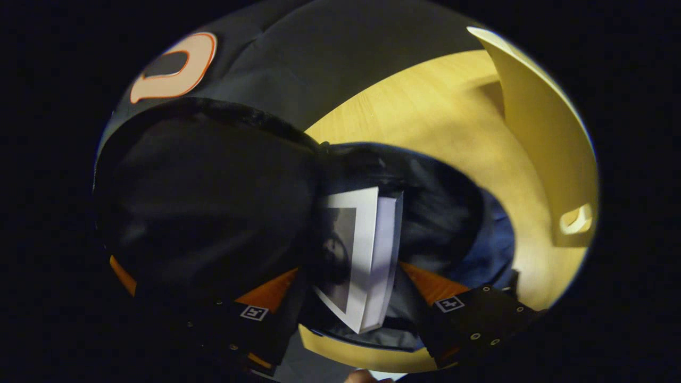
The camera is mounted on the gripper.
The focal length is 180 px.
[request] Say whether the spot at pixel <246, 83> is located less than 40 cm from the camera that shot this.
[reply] Yes.
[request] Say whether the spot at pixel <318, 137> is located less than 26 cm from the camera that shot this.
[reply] No.
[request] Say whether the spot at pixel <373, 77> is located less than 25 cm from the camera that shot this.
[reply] No.
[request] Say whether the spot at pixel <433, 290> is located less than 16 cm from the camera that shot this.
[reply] Yes.
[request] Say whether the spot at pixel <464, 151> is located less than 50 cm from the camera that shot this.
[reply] Yes.
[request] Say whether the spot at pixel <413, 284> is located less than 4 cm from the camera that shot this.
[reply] No.
